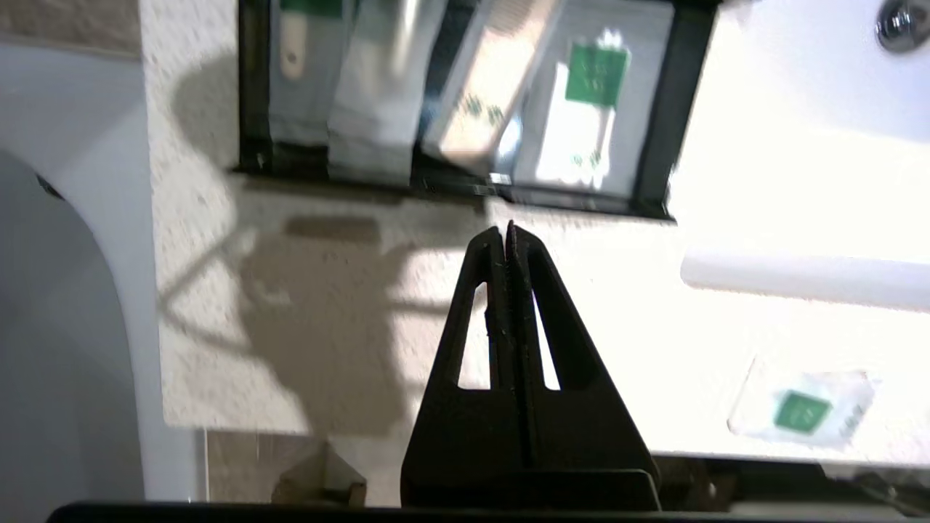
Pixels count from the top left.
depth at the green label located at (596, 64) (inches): 9.3
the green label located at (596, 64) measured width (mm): 28
